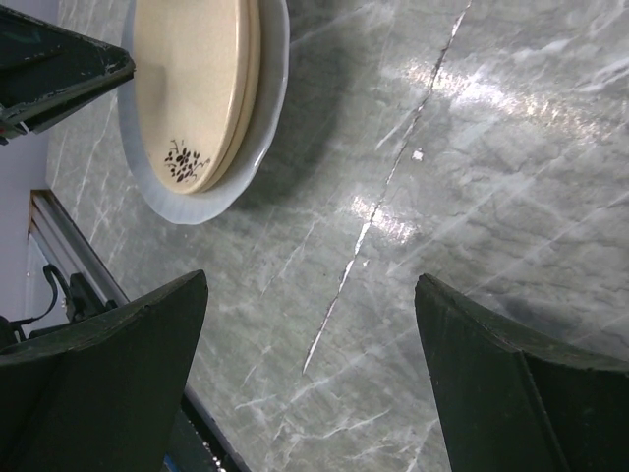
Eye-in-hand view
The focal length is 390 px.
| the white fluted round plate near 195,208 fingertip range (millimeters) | 118 |
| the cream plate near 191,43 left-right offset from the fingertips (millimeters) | 73 to the left |
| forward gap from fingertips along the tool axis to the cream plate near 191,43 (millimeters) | 150 |
